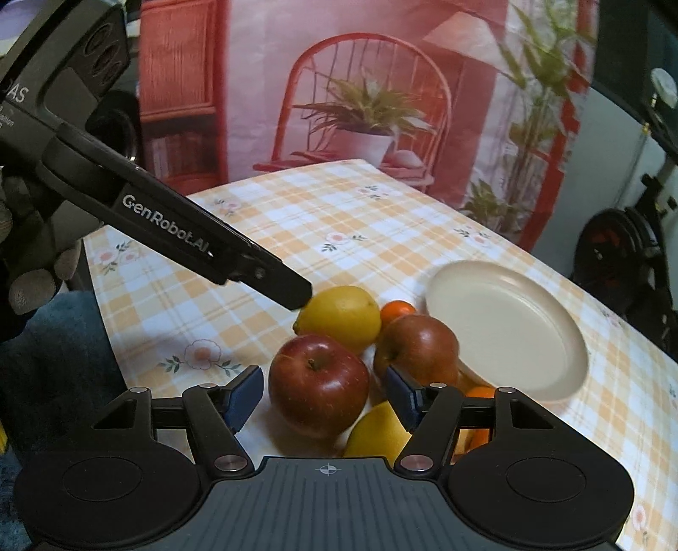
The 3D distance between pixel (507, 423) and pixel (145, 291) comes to 323 millimeters.
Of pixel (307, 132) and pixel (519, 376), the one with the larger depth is pixel (307, 132).
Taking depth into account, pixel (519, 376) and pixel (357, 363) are 177 millimeters apart.
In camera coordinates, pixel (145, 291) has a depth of 289 millimeters.
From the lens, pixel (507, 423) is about 66 millimeters away.
